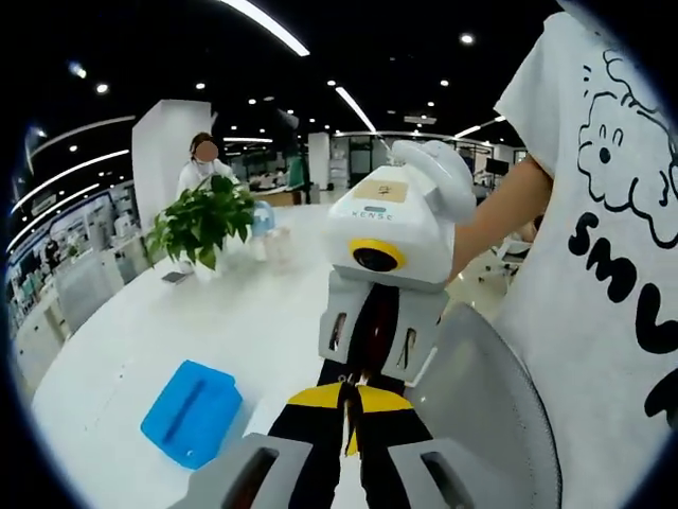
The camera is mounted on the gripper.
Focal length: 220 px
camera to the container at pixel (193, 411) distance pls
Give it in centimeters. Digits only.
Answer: 25.0
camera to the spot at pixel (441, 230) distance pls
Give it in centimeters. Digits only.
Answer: 9.8
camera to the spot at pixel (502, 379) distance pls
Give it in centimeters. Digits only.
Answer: 18.0
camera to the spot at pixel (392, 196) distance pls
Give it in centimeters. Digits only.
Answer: 9.8
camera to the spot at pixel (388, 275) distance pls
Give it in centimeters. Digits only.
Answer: 11.9
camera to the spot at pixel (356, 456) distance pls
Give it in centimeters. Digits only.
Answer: 22.2
